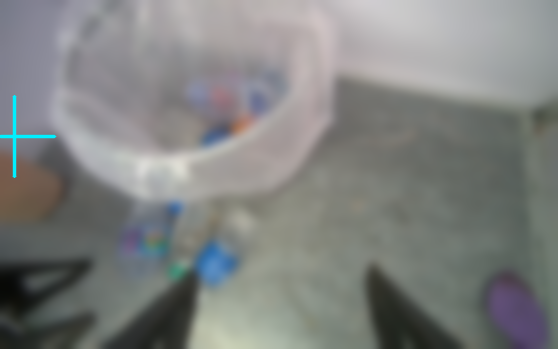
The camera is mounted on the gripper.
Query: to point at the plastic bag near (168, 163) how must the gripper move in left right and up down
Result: 8 centimetres left / 2 centimetres up
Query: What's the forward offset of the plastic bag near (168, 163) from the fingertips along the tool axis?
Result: approximately 7 centimetres
